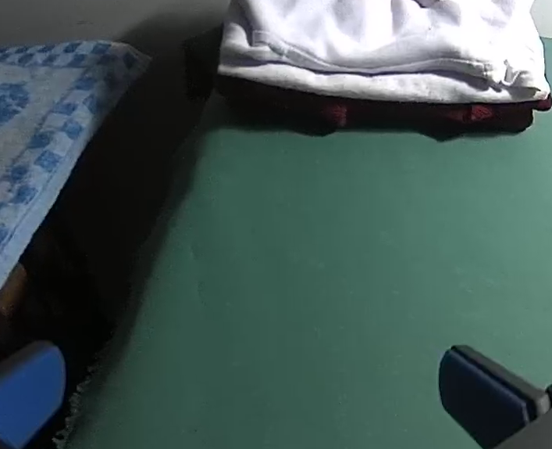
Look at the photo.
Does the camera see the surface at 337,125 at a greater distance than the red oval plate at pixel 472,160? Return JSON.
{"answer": null}

Locate the blue patterned towel with one point. Return JSON.
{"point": [4, 174]}

What's the camera depth reading for the surface at 338,177 in mm? Return JSON.
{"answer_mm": 421}

